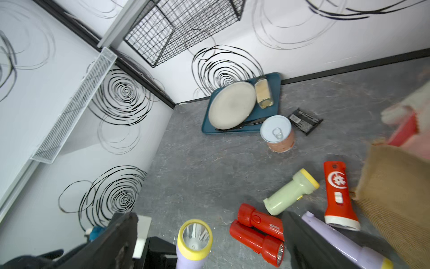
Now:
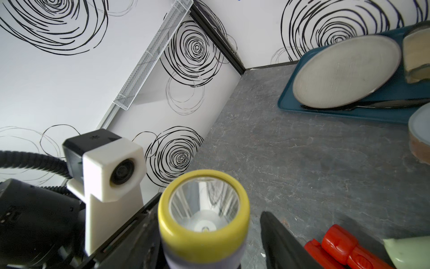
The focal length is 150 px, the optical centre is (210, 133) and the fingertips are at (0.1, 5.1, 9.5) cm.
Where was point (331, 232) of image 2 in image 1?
[240, 208]
